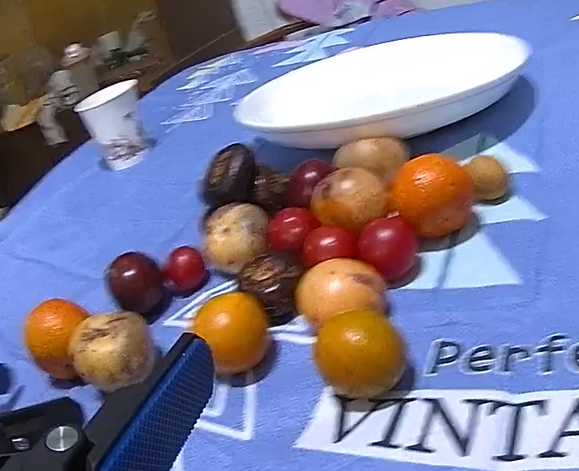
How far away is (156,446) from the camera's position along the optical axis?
0.09 m

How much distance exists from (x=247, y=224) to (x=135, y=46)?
1594 mm

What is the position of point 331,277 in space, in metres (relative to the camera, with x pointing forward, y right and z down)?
(0.220, 0.019, 0.019)

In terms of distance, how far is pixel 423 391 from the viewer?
0.18 metres

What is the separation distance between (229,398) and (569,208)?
0.20 meters

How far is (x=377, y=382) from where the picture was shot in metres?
0.18

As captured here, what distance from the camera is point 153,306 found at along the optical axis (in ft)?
0.94

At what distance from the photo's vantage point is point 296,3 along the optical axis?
1.27 metres

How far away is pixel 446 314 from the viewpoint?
0.694 ft

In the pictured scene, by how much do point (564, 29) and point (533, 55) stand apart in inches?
3.90

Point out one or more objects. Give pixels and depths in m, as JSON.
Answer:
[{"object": "white dish", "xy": [385, 93], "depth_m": 0.438}]

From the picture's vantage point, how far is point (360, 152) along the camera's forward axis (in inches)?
11.65

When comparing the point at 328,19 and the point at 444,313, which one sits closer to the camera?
the point at 444,313

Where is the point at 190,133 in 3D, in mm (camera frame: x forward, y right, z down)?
(550, -118, -115)

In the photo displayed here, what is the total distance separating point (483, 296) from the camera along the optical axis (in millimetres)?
211

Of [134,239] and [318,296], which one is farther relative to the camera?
[134,239]

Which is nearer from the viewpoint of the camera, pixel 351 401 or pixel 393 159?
pixel 351 401

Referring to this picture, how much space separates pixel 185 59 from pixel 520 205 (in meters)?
1.31
